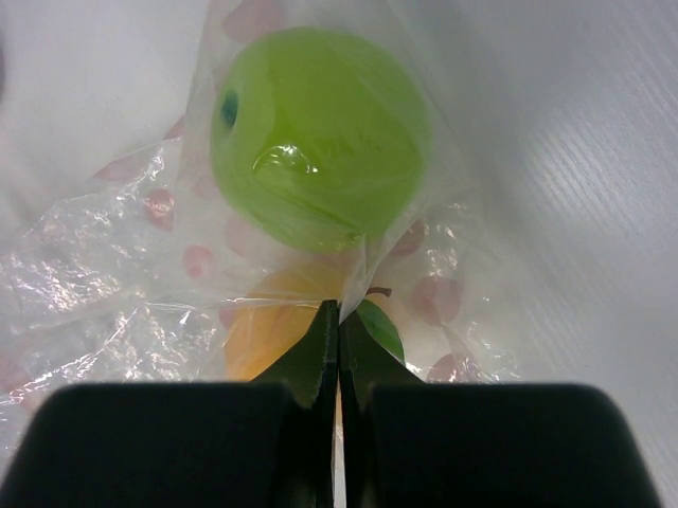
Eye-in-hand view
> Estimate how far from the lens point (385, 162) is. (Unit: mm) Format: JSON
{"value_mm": 161}
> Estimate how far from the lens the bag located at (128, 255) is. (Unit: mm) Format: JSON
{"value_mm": 290}
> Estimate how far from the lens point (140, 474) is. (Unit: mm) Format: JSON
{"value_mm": 30}
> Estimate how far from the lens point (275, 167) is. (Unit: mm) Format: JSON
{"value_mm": 155}
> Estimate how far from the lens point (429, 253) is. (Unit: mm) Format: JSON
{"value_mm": 207}
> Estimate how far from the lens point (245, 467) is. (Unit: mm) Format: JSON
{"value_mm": 30}
